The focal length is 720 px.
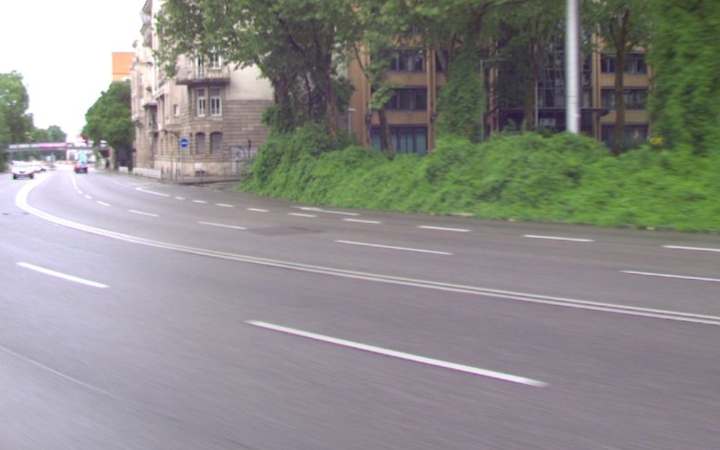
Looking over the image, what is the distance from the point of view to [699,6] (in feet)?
66.9

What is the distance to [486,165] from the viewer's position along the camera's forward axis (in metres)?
23.6

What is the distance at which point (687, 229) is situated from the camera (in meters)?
17.3

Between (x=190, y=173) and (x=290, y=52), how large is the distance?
93.4ft

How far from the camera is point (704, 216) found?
17434 mm

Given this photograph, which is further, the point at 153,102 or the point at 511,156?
the point at 153,102

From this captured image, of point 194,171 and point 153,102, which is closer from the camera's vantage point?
point 194,171

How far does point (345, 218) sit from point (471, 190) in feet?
13.6

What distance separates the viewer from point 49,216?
22.4 m

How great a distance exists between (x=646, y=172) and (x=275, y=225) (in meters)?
10.0

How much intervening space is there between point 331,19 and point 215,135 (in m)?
30.7

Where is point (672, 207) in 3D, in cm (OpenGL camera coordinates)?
(768, 46, -1818)

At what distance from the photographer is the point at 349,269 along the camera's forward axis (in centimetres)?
1082

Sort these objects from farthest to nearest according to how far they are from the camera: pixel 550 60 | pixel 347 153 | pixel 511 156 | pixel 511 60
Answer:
pixel 511 60, pixel 550 60, pixel 347 153, pixel 511 156

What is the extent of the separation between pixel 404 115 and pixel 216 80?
1627cm

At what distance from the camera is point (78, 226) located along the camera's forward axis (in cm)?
1851

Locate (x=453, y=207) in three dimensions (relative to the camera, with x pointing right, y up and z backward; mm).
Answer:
(2876, 551, -22578)

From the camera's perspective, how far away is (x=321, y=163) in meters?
30.2

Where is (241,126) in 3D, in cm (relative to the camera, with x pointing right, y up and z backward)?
(-960, 773, -5726)

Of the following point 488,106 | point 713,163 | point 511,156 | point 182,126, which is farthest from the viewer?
point 182,126

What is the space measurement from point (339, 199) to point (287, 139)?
44.1ft

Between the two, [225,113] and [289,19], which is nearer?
[289,19]

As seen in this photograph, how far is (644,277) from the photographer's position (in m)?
10.0
